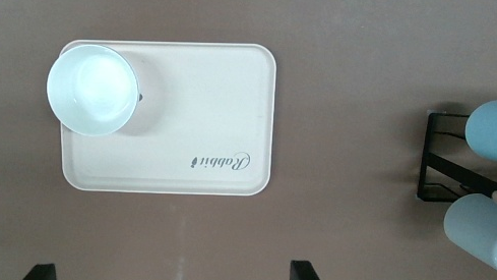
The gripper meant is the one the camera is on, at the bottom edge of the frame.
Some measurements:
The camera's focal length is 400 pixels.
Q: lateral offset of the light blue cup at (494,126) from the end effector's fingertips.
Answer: Right: 0.344 meters
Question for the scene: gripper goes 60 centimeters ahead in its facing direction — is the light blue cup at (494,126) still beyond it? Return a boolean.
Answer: False
